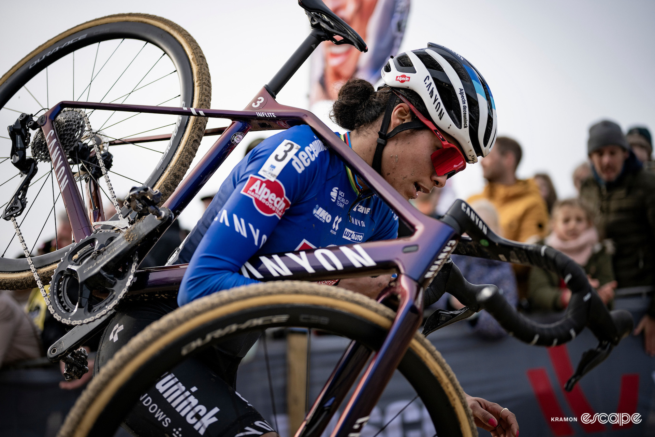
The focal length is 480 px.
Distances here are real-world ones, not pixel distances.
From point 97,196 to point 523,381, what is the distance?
13.4 feet

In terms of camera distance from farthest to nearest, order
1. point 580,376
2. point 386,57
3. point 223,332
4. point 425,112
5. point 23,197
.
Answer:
point 386,57 → point 23,197 → point 425,112 → point 580,376 → point 223,332

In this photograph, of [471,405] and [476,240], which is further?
[471,405]

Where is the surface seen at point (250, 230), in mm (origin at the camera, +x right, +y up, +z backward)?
(-237, -38, -1465)

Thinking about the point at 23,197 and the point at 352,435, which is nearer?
the point at 352,435

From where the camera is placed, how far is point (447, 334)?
4.51 metres

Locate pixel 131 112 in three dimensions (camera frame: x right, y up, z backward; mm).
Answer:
(-840, 456, -2049)

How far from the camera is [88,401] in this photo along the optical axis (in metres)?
1.12

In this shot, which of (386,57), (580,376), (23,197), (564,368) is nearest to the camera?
(580,376)

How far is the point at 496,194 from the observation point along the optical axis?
5379 mm

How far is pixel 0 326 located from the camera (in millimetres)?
3895

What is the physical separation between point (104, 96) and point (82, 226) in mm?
988

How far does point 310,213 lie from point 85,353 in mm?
1141

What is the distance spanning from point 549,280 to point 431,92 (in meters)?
3.71

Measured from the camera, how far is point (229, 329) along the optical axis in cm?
120

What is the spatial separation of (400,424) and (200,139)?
3123mm

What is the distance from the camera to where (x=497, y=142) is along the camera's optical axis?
533cm

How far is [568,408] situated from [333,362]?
7.59 ft

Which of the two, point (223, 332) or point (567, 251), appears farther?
point (567, 251)

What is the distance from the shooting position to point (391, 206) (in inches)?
61.7

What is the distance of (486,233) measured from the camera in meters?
1.51

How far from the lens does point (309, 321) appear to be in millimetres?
1238

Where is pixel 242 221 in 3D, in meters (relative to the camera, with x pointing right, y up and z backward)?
(-0.26, -0.01, -1.45)
